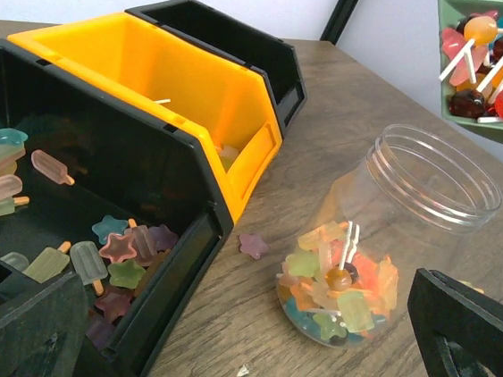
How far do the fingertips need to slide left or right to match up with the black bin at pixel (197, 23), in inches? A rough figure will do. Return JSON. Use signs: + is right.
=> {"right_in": -2}
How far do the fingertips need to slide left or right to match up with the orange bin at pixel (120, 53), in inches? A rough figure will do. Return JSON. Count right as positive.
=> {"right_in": -5}
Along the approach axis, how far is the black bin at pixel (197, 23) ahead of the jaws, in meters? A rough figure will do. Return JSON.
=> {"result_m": 0.37}
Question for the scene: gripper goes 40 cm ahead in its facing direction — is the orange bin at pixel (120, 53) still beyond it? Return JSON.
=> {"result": false}
